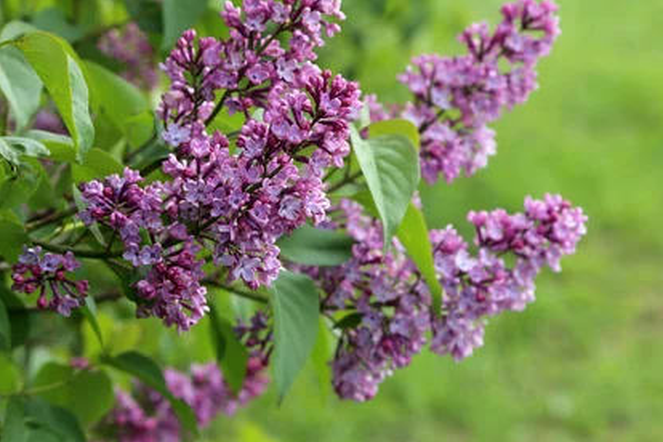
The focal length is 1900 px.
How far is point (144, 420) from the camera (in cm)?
120.5
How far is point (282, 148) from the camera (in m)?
0.797
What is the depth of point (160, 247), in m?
0.812
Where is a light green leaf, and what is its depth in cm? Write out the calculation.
Location: (293, 327)
Endpoints: (281, 402), (298, 273)
Span in the image = sqrt((298 - 281)^2 + (402 - 273)^2) = 130 px
Actual span: about 6.2 cm
Depth = focal length * actual span / span in the image = 1900 * 6.2 / 130 = 90.6 cm
